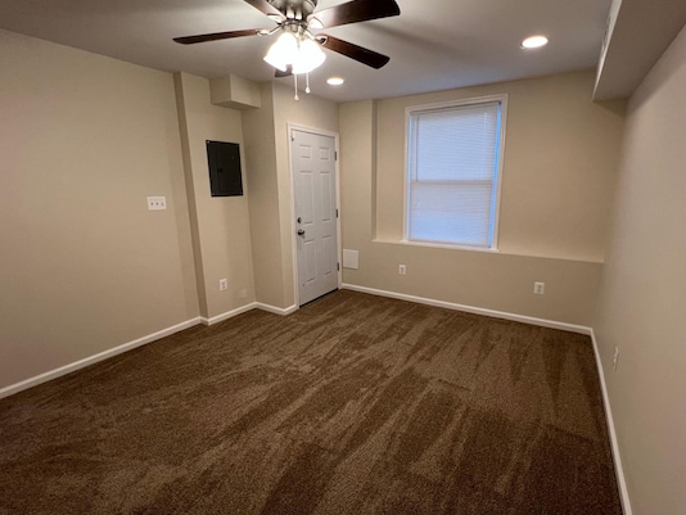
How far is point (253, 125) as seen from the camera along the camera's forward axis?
11.1ft

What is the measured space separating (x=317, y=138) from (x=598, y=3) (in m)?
2.73

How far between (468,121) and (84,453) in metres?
3.97

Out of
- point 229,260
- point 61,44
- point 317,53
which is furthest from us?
point 229,260

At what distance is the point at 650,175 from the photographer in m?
1.63

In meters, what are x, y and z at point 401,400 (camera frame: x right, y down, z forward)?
(0.41, 0.96, 2.21)

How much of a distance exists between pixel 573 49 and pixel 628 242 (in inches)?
56.5

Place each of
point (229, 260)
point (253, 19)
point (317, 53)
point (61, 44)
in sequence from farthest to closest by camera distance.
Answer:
point (229, 260), point (61, 44), point (253, 19), point (317, 53)

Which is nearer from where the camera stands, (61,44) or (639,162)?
(639,162)

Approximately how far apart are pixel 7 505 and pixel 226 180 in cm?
263

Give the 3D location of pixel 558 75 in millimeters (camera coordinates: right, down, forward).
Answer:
(1954, -1652, 2776)

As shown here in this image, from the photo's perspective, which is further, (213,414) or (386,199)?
(386,199)

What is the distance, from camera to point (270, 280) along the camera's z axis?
12.2ft

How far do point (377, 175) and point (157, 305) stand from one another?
2.72 m

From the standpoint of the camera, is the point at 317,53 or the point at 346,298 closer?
the point at 317,53

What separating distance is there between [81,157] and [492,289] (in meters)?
3.80

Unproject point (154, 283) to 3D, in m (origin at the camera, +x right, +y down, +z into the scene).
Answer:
(-1.70, 0.23, 3.13)

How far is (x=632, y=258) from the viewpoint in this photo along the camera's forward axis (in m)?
1.79

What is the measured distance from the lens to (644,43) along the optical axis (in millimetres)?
1460

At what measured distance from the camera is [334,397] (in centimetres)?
226

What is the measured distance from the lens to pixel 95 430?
81.5 inches

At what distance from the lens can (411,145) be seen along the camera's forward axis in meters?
3.73

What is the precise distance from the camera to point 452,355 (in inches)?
108
